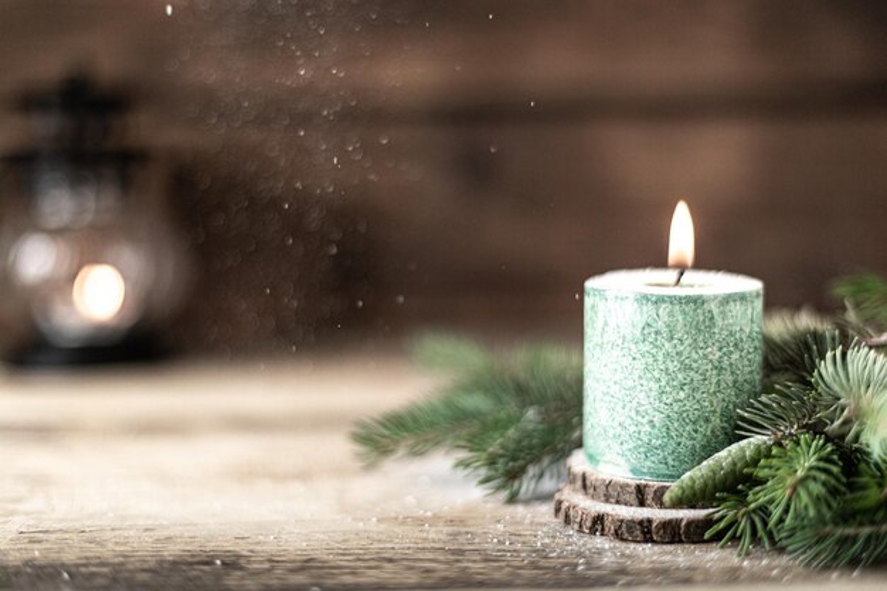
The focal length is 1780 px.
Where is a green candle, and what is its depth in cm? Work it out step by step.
Pixel: (666, 366)
Edges: (626, 474), (706, 272)
Span in pixels = sqrt((706 - 626)^2 + (474 - 272)^2) = 217 px
Actual span: about 8.5 cm
Depth = focal length * actual span / span in pixels = 1780 * 8.5 / 217 = 69.7 cm
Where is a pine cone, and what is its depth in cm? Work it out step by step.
Pixel: (719, 472)
Edges: (666, 505), (772, 440)
Span in pixels = sqrt((772 - 666)^2 + (505 - 440)^2) = 124 px
Actual span: about 4.7 cm
Depth = focal length * actual span / span in pixels = 1780 * 4.7 / 124 = 67.5 cm
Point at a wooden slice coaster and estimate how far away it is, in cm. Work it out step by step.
Pixel: (631, 519)
Edges: (554, 509), (707, 529)
Span in pixels = sqrt((707 - 554)^2 + (529 - 509)^2) = 154 px
Actual span: about 6.0 cm
Depth = focal length * actual span / span in pixels = 1780 * 6.0 / 154 = 69.4 cm
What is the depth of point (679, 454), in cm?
69.6
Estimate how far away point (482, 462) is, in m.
0.75
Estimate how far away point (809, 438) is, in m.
0.67
